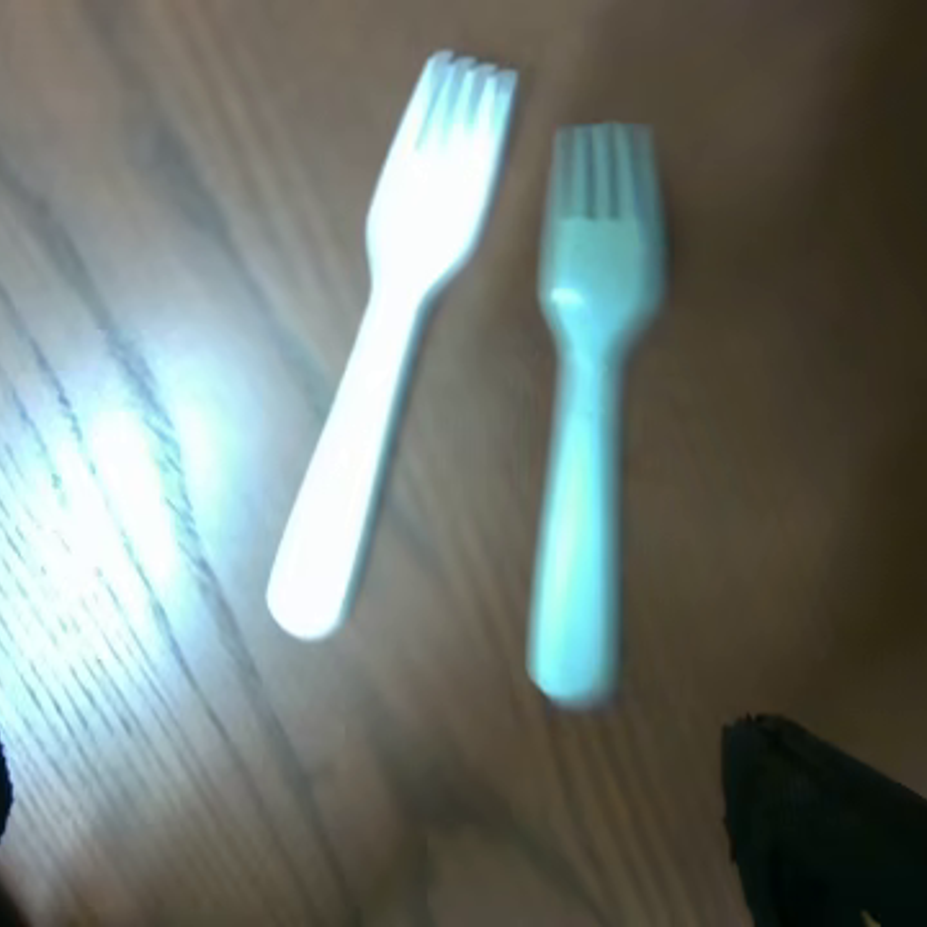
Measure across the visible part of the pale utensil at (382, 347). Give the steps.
True size ≈ 16.4 cm
Edge pixels: (288, 630), (477, 64)
Size in the image = √((477 − 288)² + (630 − 64)²) = 597 px
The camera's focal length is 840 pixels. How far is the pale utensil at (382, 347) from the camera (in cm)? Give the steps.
Depth = focal length × true size ÷ size in the image = 840 × 16.4 ÷ 597 = 23.1 cm
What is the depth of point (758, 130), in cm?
20.6
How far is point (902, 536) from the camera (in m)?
0.230
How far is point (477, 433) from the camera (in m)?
0.233
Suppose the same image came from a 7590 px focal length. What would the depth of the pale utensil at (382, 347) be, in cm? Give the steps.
Depth = focal length × true size ÷ size in the image = 7590 × 16.4 ÷ 597 = 208.5 cm
